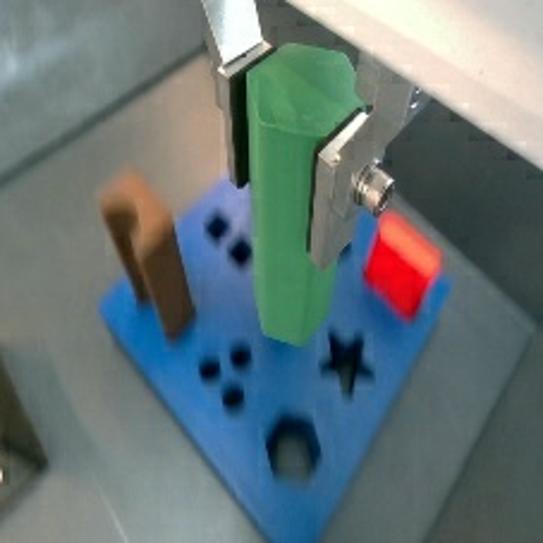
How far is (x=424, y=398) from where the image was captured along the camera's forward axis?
1.146 ft

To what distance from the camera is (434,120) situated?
37.3 centimetres

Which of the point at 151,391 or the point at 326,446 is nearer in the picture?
the point at 326,446

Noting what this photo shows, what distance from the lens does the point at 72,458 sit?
1.047 ft

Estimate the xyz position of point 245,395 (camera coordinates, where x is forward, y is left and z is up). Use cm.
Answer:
(29.5, 2.1, -7.4)

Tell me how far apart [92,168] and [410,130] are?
372 mm

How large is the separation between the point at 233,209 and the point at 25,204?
25.5cm

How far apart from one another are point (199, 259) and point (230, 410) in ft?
0.35

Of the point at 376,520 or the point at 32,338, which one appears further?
the point at 32,338

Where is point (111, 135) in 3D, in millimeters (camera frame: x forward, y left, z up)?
(477, 205, 131)

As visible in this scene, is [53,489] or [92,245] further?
[92,245]

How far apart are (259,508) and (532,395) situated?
25.5 cm

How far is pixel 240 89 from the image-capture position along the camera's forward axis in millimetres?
130

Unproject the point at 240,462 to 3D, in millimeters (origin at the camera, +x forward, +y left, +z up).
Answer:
(275, 23, -106)

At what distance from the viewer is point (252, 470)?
0.27 metres

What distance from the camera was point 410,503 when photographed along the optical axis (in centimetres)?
31.2

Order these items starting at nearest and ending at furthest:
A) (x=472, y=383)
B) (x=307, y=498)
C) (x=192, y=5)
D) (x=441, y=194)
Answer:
1. (x=307, y=498)
2. (x=472, y=383)
3. (x=441, y=194)
4. (x=192, y=5)

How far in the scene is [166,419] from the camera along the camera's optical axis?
33.5 centimetres

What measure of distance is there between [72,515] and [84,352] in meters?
0.11

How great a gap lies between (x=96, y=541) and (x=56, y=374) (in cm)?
12.3

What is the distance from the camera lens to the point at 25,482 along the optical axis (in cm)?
30.4

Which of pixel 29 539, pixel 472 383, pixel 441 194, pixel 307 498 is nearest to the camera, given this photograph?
pixel 307 498

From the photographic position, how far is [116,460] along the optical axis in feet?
1.05
